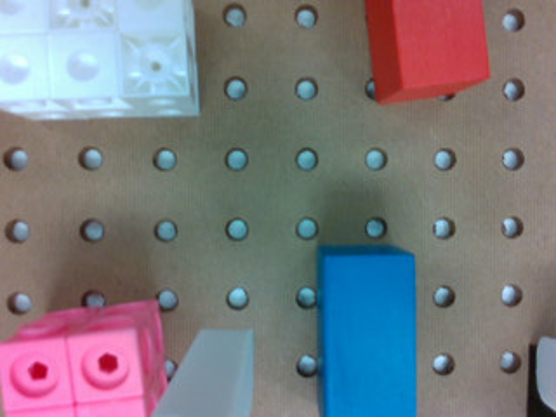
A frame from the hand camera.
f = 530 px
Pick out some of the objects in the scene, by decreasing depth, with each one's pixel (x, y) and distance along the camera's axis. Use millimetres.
1. blue block: [367, 320], 161 mm
2. red block: [421, 49], 159 mm
3. pink plastic cube: [105, 362], 153 mm
4. red block: [33, 364], 150 mm
5. red block: [119, 353], 149 mm
6. white plastic cube: [61, 59], 146 mm

